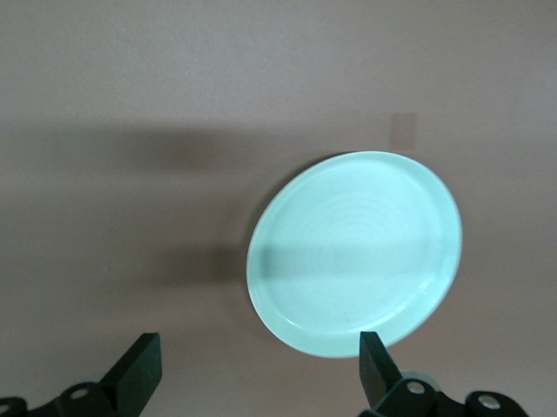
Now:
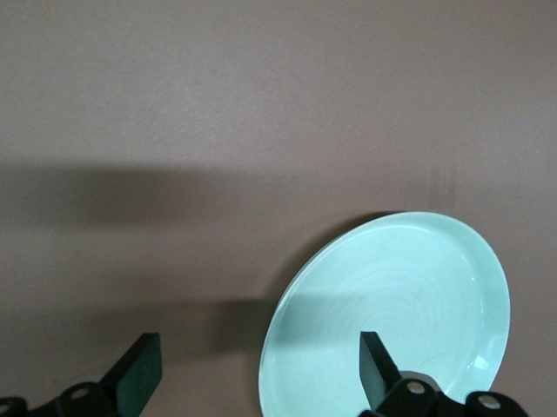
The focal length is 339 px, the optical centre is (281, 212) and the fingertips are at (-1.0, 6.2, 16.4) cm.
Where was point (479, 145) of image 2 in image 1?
[440, 94]
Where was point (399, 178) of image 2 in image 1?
[363, 123]
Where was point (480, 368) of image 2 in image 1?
[437, 283]
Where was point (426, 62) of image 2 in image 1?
[387, 21]
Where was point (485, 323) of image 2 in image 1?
[441, 245]
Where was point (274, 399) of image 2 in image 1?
[270, 306]
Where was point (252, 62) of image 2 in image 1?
[236, 32]
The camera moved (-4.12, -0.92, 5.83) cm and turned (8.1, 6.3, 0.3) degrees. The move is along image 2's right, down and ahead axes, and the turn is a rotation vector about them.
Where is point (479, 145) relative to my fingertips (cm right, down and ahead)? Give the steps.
In image 1: (440, 94)
Lens distortion: small
Without the rotation = (440, 94) rotated by (-8.1, -6.3, -0.3) degrees = (391, 149)
Shift in x = 391 - 479 = -88 px
Pixels from centre = 391 - 281 = 110 px
Depth = (focal length * move right - pixels from centre * move ahead) / shift = (339 * (-4.12) - 110 * 5.83) / (-88) = (-1396.68 - 641.3) / (-88) = -2037.98 / (-88) = 23.2 cm
Right of the camera ≈ 13.8 cm
Down from the camera ≈ -4.6 cm
From the fingertips = (right, down, depth) - fingertips = (13.8, -4.6, 23.2) - (-1.0, 6.2, 16.4) = (14.8, -10.8, 6.8) cm
Would the fingertips close on that exact spot? no
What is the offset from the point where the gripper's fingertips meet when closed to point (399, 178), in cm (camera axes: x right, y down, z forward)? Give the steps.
In image 1: (363, 123)
Lens distortion: small
Without the rotation = (363, 123) rotated by (-8.1, -6.3, -0.3) degrees = (322, 174)
Shift in x = 322 - 399 = -77 px
Pixels from centre = 322 - 281 = 41 px
Depth = (focal length * move right - pixels from centre * move ahead) / shift = (339 * (-4.12) - 41 * 5.83) / (-77) = (-1396.68 - 239.03) / (-77) = -1635.71 / (-77) = 21.2 cm
Right of the camera = (x - centre x) * depth / focal length = (399 - 281) * 21.2 / 339 = 7.4 cm
Down from the camera = (y - centre y) * depth / focal length = (178 - 212) * 21.2 / 339 = -2.1 cm
From the fingertips = (right, down, depth) - fingertips = (7.4, -2.1, 21.2) - (-1.0, 6.2, 16.4) = (8.4, -8.3, 4.8) cm
Would the fingertips close on that exact spot? no
